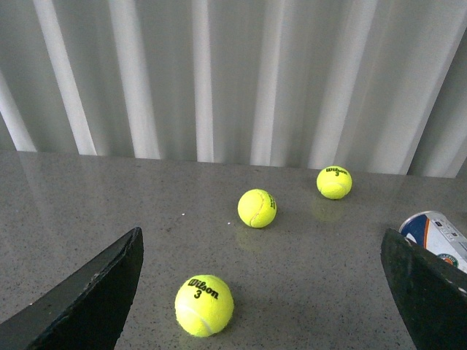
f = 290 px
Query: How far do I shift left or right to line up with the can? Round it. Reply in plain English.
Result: It's 26 cm right.
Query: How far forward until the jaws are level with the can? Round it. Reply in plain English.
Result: It's 24 cm.
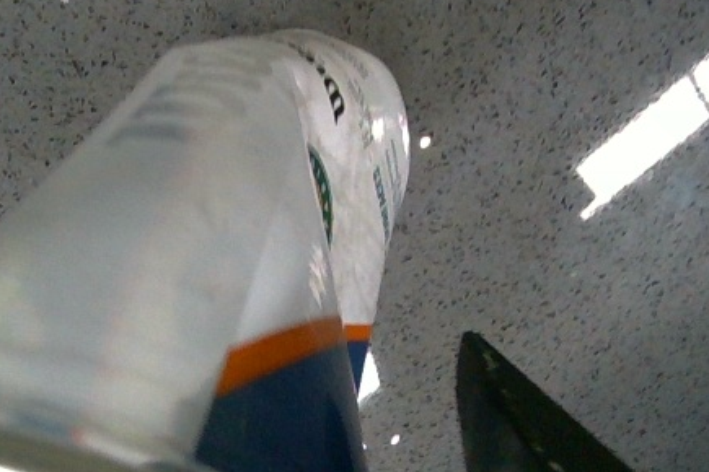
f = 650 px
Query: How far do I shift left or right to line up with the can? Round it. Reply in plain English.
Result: It's 3 cm left.
